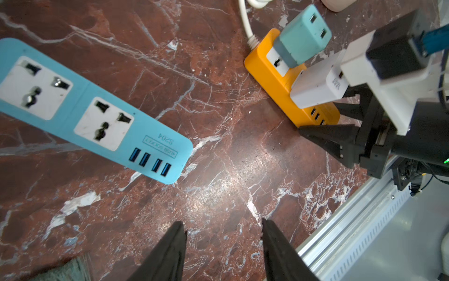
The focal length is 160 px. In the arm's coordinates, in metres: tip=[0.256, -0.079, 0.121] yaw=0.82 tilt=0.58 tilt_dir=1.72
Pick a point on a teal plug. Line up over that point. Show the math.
Teal plug: pixel (301, 36)
Going straight down, the gripper lands at: (190, 180)
Gap right in the picture ~ 0.102 m
Gap up in the picture ~ 0.150 m
Picture right, in the arm's axes = (cos(yaw), sin(yaw)) = (cos(0.82), sin(0.82)) = (0.682, 0.731)
Picture up, in the arm's axes = (-sin(yaw), cos(yaw)) = (-0.731, 0.682)
Move = gap right * picture right + gap up * picture up = 0.102 * (0.682, 0.731) + 0.150 * (-0.731, 0.682) = (-0.040, 0.177) m
Goal = tip + move = (0.256, -0.079) + (-0.040, 0.177) = (0.216, 0.098) m
Distance to move = sqrt((-0.040)**2 + 0.177**2) = 0.181 m
Lined up before the move (within 0.02 m)? 0.181 >= 0.02, so no
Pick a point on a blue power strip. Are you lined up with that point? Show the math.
Blue power strip: pixel (80, 102)
Going straight down, the gripper lands at: (190, 180)
Gap right in the picture ~ -0.096 m
Gap up in the picture ~ 0.079 m
Picture right, in the arm's axes = (cos(yaw), sin(yaw)) = (cos(0.82), sin(0.82)) = (0.682, 0.731)
Picture up, in the arm's axes = (-sin(yaw), cos(yaw)) = (-0.731, 0.682)
Move = gap right * picture right + gap up * picture up = -0.096 * (0.682, 0.731) + 0.079 * (-0.731, 0.682) = (-0.123, -0.016) m
Goal = tip + move = (0.256, -0.079) + (-0.123, -0.016) = (0.133, -0.095) m
Distance to move = sqrt((-0.123)**2 + (-0.016)**2) = 0.124 m
Lined up (within 0.02 m)? 0.124 >= 0.02, so no
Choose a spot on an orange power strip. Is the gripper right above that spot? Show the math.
Orange power strip: pixel (267, 71)
Going straight down, the gripper lands at: (190, 180)
Gap right in the picture ~ 0.090 m
Gap up in the picture ~ 0.129 m
Picture right, in the arm's axes = (cos(yaw), sin(yaw)) = (cos(0.82), sin(0.82)) = (0.682, 0.731)
Picture up, in the arm's axes = (-sin(yaw), cos(yaw)) = (-0.731, 0.682)
Move = gap right * picture right + gap up * picture up = 0.090 * (0.682, 0.731) + 0.129 * (-0.731, 0.682) = (-0.033, 0.154) m
Goal = tip + move = (0.256, -0.079) + (-0.033, 0.154) = (0.223, 0.075) m
Distance to move = sqrt((-0.033)**2 + 0.154**2) = 0.157 m
Lined up (within 0.02 m)? 0.157 >= 0.02, so no
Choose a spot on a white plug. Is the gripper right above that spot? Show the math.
White plug: pixel (313, 89)
Going straight down, the gripper lands at: (190, 180)
Gap right in the picture ~ 0.122 m
Gap up in the picture ~ 0.100 m
Picture right, in the arm's axes = (cos(yaw), sin(yaw)) = (cos(0.82), sin(0.82)) = (0.682, 0.731)
Picture up, in the arm's axes = (-sin(yaw), cos(yaw)) = (-0.731, 0.682)
Move = gap right * picture right + gap up * picture up = 0.122 * (0.682, 0.731) + 0.100 * (-0.731, 0.682) = (0.010, 0.157) m
Goal = tip + move = (0.256, -0.079) + (0.010, 0.157) = (0.266, 0.078) m
Distance to move = sqrt(0.010**2 + 0.157**2) = 0.157 m
Lined up (within 0.02 m)? 0.157 >= 0.02, so no
